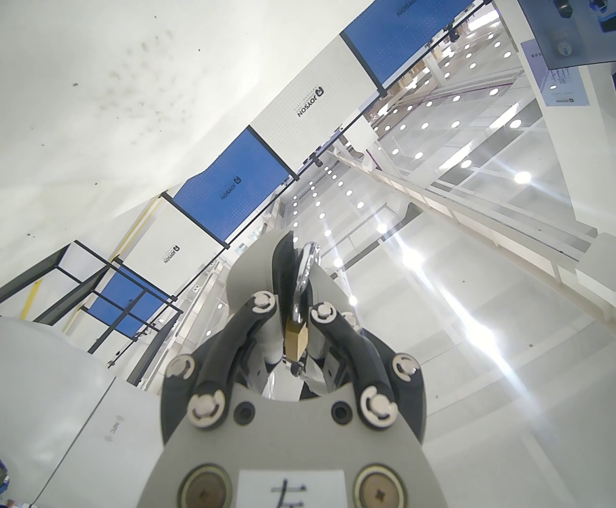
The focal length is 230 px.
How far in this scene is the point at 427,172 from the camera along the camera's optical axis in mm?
9021

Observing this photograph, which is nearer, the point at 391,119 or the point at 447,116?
the point at 447,116

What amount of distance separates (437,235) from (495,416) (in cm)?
590.9

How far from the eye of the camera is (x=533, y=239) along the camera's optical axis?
5.770 meters

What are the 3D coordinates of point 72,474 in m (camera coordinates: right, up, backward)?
(-0.323, -0.312, -0.280)

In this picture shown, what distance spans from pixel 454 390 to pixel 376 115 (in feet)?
38.249

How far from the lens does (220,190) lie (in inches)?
126.01

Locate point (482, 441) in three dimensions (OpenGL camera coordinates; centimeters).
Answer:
(493.0, -505.9, -569.2)

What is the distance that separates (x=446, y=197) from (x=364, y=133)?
4164 millimetres

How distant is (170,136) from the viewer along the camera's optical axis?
0.243 metres

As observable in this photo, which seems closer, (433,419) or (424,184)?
(433,419)

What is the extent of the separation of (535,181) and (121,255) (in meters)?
10.820

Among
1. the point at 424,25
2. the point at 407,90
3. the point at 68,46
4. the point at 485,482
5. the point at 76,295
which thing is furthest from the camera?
the point at 407,90

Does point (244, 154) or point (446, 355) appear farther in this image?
point (446, 355)

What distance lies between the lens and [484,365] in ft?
20.970

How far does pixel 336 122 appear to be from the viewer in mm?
2777

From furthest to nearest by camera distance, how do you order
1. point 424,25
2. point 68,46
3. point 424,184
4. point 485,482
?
1. point 424,184
2. point 485,482
3. point 424,25
4. point 68,46

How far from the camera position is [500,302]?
6.677m

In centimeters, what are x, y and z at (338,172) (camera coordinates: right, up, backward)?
(203.5, 427.2, -1202.0)

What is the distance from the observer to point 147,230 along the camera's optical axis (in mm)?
3669

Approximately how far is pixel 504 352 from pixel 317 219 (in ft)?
28.180

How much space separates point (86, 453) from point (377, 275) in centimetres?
946.2

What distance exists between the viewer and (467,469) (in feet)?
18.391
